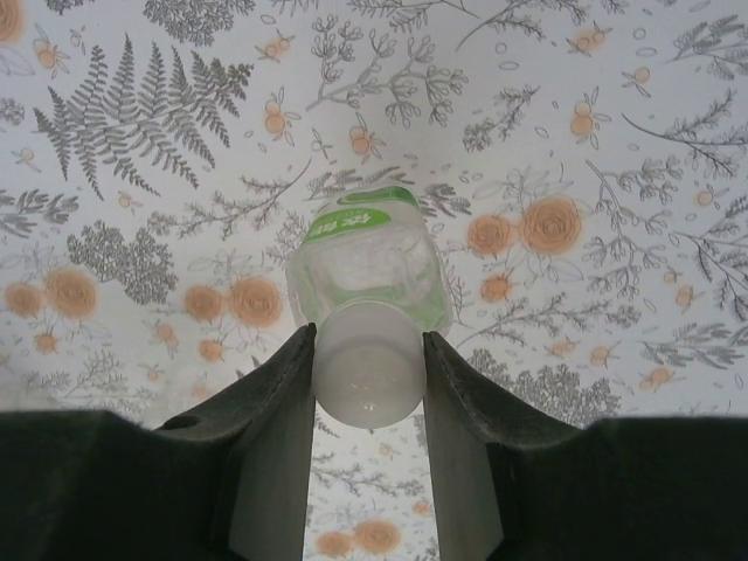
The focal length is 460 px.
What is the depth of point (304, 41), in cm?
28.3
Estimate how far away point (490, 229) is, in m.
0.31
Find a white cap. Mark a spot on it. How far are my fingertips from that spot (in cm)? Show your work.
Where the fingertips would meet: pixel (370, 338), depth: about 14.9 cm
White cap: pixel (369, 365), depth: about 12.2 cm
Forward = object depth - fingertip depth = 12.2 - 14.9 = -2.7 cm
Right of the fingertips: about 0.0 cm
Down from the fingertips: about 0.4 cm
Total distance = sqrt(forward^2 + right^2 + down^2) = sqrt((-2.7)^2 + 0.0^2 + 0.4^2) = 2.7 cm
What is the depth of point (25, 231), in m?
0.34
